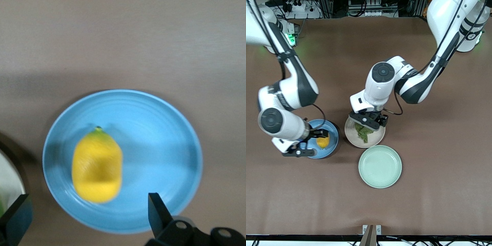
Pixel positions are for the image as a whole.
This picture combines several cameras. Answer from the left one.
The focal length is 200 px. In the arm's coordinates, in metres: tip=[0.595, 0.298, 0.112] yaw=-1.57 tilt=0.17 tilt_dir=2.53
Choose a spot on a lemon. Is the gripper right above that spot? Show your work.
Lemon: pixel (97, 167)
Going straight down, the gripper lands at: (97, 169)
Offset right in the image ≈ 0.001 m
Offset up in the image ≈ 0.002 m
Image right, in the arm's axes = (cos(yaw), sin(yaw)) = (cos(-1.57), sin(-1.57)) = (0.001, -1.000)
Image up, in the arm's axes = (-sin(yaw), cos(yaw)) = (1.000, 0.001)
Move = offset right × image right + offset up × image up = 0.001 × (0.001, -1.000) + 0.002 × (1.000, 0.001) = (0.002, -0.001) m
New position = tip + move = (0.595, 0.298) + (0.002, -0.001) = (0.597, 0.297) m
Length of the move = √(0.002² + (-0.001)²) = 0.002 m
Lined up (within 0.02 m)? 0.002 < 0.02, so yes
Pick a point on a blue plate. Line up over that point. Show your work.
Blue plate: pixel (161, 148)
Going straight down, the gripper lands at: (97, 169)
Offset right in the image ≈ 0.076 m
Offset up in the image ≈ 0.005 m
Image right, in the arm's axes = (cos(yaw), sin(yaw)) = (cos(-1.57), sin(-1.57)) = (0.001, -1.000)
Image up, in the arm's axes = (-sin(yaw), cos(yaw)) = (1.000, 0.001)
Move = offset right × image right + offset up × image up = 0.076 × (0.001, -1.000) + 0.005 × (1.000, 0.001) = (0.005, -0.076) m
New position = tip + move = (0.595, 0.298) + (0.005, -0.076) = (0.600, 0.222) m
Length of the move = √(0.005² + (-0.076)²) = 0.076 m
Lined up already (within 0.02 m)? 0.076 ≥ 0.02, so no
